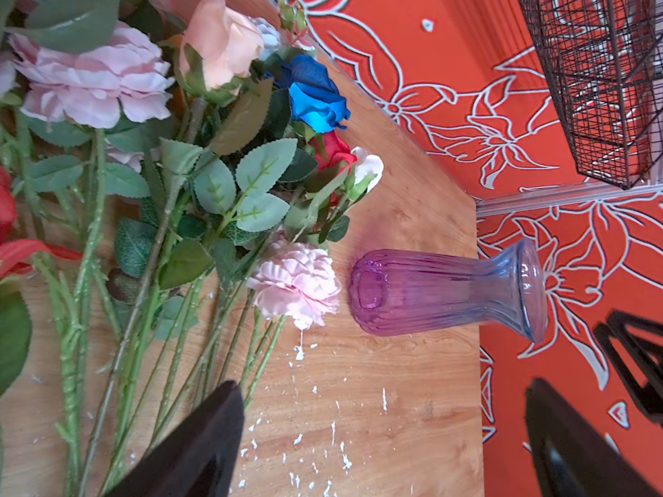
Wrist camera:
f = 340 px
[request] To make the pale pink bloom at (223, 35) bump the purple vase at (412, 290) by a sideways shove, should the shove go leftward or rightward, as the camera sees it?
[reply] rightward
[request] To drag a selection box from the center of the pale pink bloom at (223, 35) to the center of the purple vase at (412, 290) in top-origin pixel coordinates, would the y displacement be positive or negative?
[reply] positive
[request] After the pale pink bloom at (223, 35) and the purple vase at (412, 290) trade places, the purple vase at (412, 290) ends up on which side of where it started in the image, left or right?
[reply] left
